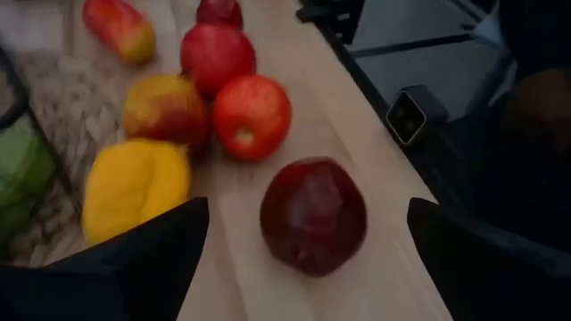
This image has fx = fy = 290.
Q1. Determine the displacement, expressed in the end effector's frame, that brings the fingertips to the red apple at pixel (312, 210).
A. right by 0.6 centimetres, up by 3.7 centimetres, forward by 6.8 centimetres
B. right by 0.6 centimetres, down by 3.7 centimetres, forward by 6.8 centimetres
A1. B

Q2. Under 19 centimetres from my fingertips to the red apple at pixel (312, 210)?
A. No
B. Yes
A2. B

